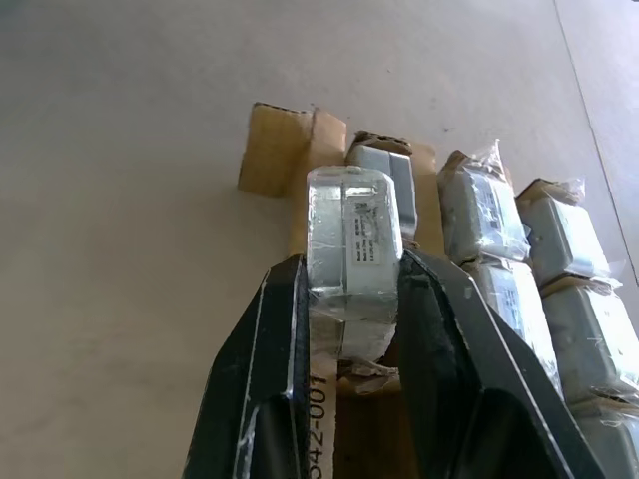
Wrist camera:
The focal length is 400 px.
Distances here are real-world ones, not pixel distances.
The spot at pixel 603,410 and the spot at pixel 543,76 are 0.28 metres apart.
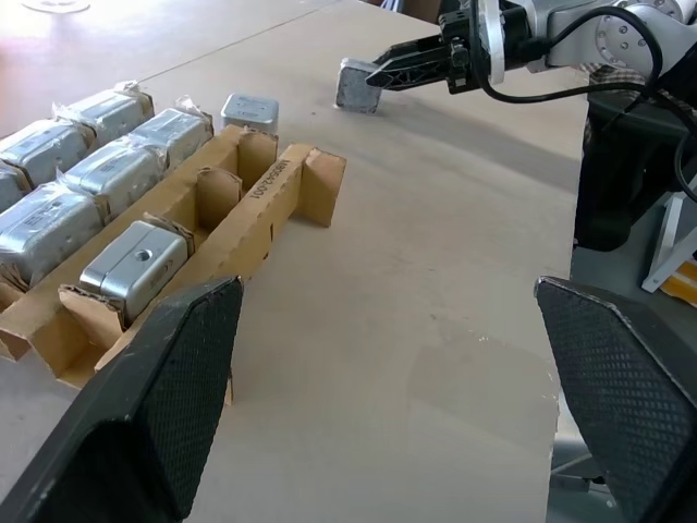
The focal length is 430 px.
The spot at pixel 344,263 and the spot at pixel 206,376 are 0.18 metres apart.
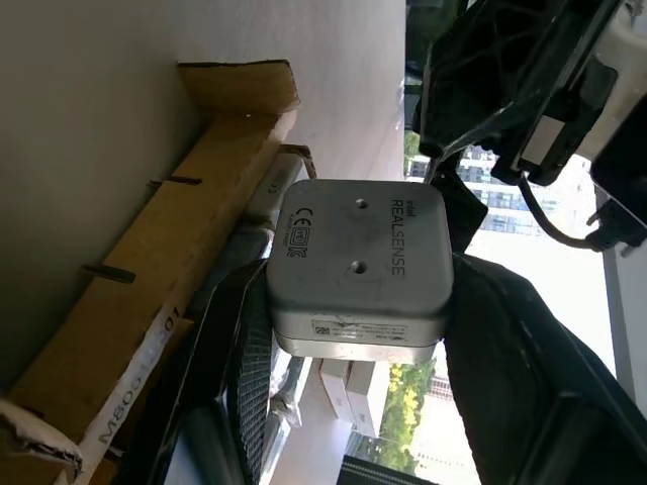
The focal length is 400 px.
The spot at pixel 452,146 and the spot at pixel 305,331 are 0.05 metres apart.
